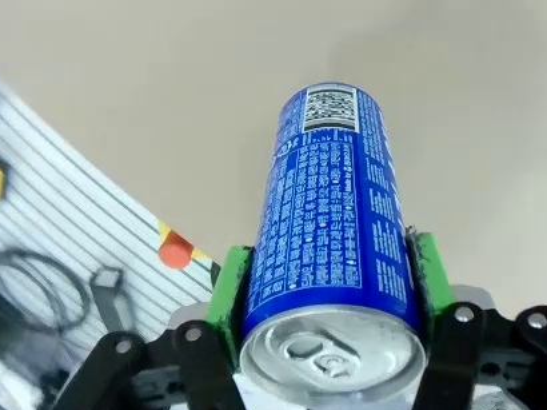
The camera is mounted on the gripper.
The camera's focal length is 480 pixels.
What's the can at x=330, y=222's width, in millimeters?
45mm
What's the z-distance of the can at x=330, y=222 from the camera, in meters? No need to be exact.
0.13m
